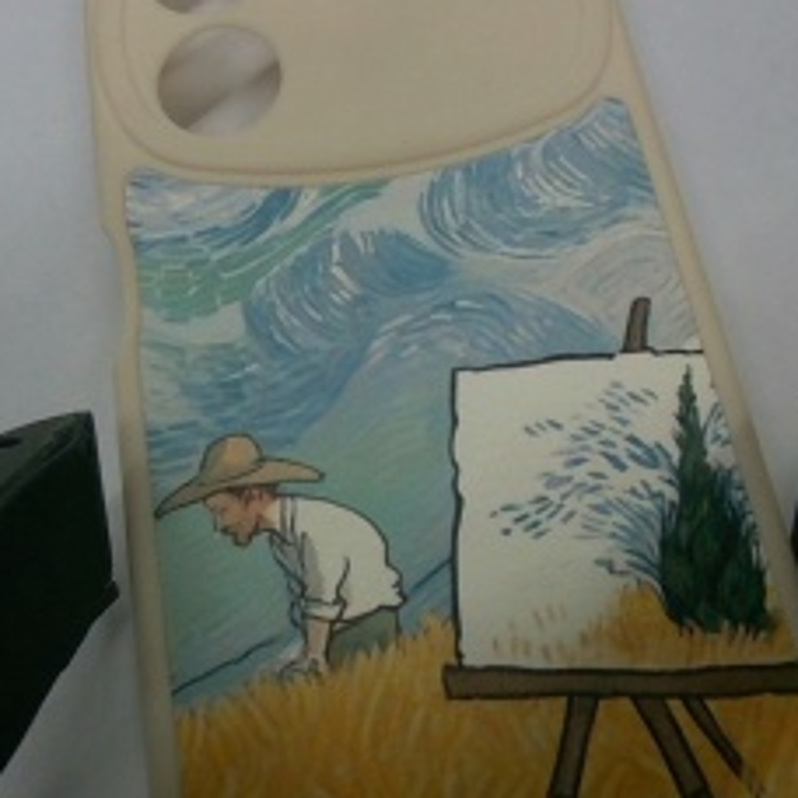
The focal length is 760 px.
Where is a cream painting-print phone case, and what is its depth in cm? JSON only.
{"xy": [418, 404], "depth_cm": 9.7}
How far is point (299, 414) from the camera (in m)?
0.10
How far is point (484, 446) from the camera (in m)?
0.10
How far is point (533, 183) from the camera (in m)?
0.11
